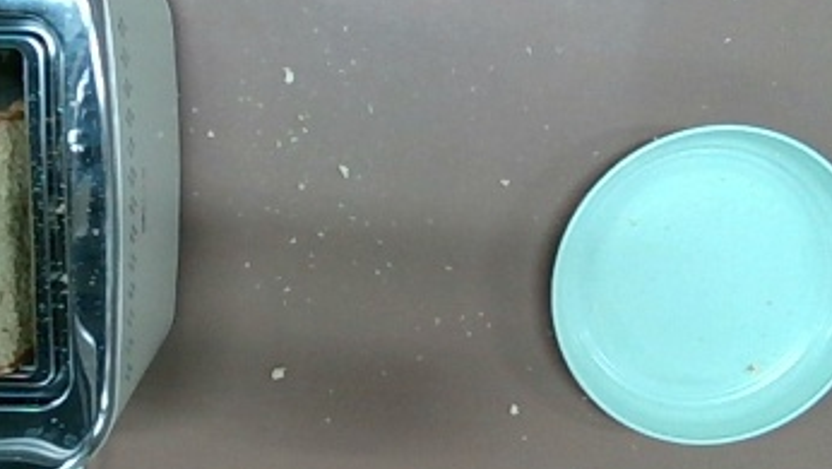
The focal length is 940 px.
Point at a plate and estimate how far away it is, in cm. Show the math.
Pixel: (712, 282)
Opposite edges: (714, 126), (714, 441)
Span in the image = 441 - 126 = 315 px
Actual span ~ 19.9 cm
Depth = focal length * actual span / span in the image = 940 * 19.9 / 315 = 59.4 cm
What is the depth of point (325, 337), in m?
0.58
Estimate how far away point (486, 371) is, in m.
0.59
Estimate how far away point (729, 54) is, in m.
0.56
